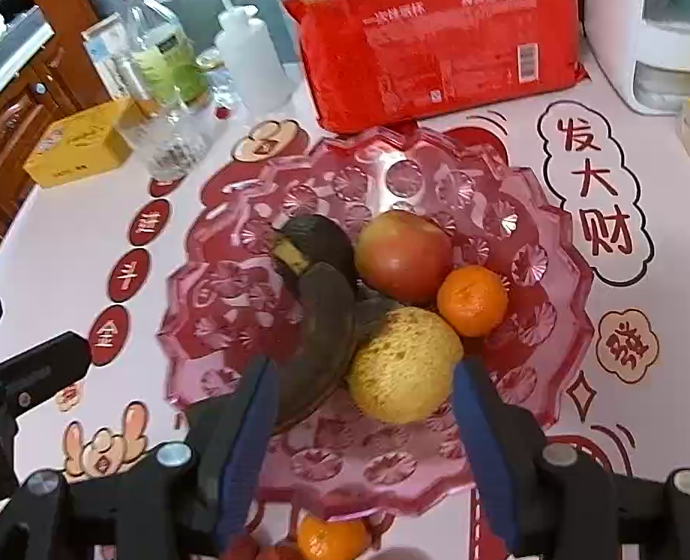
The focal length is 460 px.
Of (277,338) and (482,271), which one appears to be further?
(277,338)

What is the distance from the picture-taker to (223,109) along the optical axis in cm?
53.1

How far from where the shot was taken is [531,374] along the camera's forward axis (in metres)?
0.237

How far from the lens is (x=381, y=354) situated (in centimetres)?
25.1

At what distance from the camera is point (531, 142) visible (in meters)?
0.394

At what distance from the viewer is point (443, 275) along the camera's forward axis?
0.971 feet

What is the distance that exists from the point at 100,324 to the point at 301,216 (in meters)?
0.243

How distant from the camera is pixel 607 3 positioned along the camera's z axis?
33.1 centimetres

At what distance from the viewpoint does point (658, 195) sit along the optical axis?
32.9cm

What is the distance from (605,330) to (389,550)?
0.208m

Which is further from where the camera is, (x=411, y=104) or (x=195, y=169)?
(x=195, y=169)

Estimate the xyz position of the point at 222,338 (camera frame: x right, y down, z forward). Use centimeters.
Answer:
(-8.6, 4.2, 31.2)

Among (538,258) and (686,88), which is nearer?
(538,258)

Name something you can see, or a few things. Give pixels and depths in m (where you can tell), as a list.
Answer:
- apple (403, 254): 0.293 m
- blackened banana (322, 324): 0.264 m
- yellow pear (405, 365): 0.245 m
- pink glass dish (544, 211)

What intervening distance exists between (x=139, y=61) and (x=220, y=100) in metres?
0.123

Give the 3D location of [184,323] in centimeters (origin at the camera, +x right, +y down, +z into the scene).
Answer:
(-10.9, 3.1, 29.9)

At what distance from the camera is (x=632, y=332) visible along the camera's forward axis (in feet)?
0.916

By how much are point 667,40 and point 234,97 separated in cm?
50.3
